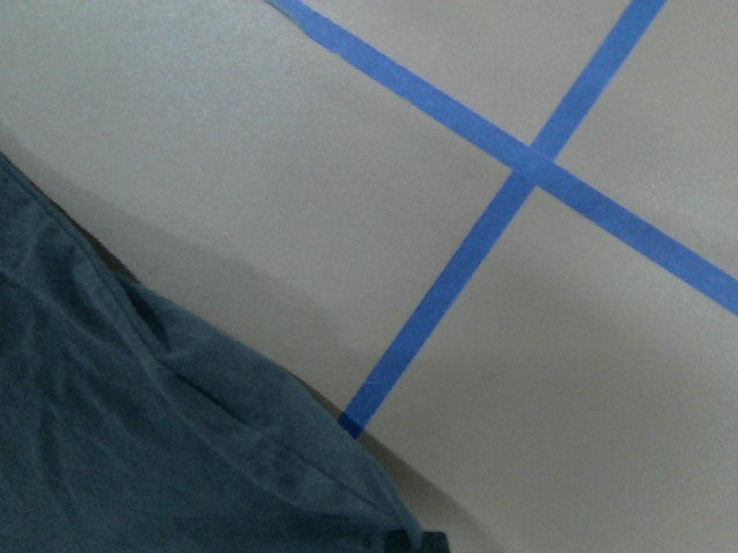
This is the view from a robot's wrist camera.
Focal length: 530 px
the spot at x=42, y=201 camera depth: 0.228 metres
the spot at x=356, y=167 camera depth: 0.206 metres
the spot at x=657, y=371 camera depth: 0.184 metres
